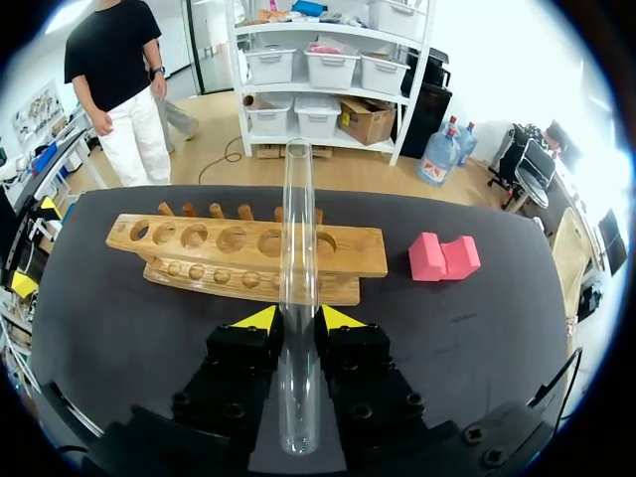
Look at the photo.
How far does the camera sit from the test tube @ 298,230 in inches? -> The distance from the camera to the test tube @ 298,230 is 4.8 inches.
How far does the camera sit from the pink block @ 439,258 in inches? -> The distance from the camera to the pink block @ 439,258 is 7.3 inches.
How far does the camera sit from the surface at 214,271 in inches? -> The distance from the camera to the surface at 214,271 is 7.7 inches.
How far does the camera sit from the surface at 273,201 in inches? -> The distance from the camera to the surface at 273,201 is 10.4 inches.
